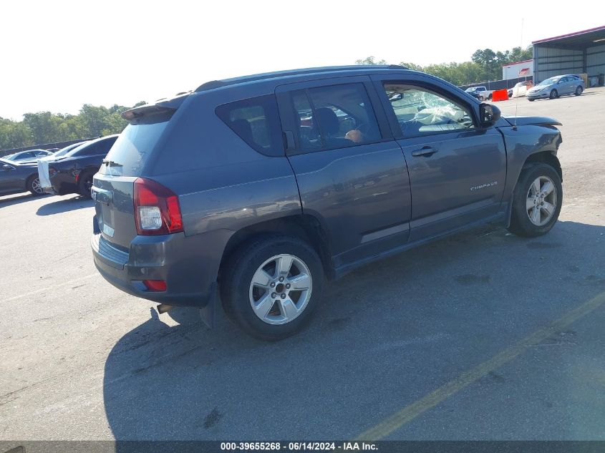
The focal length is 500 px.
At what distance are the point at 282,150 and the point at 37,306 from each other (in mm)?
3290

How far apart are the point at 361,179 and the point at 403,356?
56.5 inches

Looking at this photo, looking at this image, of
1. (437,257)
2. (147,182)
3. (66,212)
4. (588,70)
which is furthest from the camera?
(588,70)

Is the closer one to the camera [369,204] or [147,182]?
[147,182]

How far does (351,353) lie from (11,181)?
570 inches

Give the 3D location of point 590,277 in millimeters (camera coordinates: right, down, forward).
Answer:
(2541, 449, 4402)

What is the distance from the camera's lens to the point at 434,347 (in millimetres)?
3506

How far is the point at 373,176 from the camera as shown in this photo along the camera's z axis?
410 centimetres

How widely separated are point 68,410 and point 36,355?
42.2 inches

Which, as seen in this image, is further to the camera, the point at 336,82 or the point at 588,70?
the point at 588,70

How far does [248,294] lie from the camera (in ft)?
11.9

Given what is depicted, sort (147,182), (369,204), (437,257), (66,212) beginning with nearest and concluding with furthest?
(147,182) < (369,204) < (437,257) < (66,212)

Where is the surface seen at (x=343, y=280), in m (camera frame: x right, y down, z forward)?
(0.41, 0.55, 5.01)

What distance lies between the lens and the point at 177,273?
3406 millimetres

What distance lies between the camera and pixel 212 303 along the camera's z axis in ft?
11.8

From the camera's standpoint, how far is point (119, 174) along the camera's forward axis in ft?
12.1

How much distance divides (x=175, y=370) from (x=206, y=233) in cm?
105

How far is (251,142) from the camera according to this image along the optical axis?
3.70 meters

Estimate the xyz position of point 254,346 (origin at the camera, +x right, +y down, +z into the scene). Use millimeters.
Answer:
(-371, 925, 3859)

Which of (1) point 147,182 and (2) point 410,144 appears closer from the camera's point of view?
(1) point 147,182

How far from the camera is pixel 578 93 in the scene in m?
34.4

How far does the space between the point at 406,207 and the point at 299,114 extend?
123cm

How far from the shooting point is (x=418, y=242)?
4.57 metres
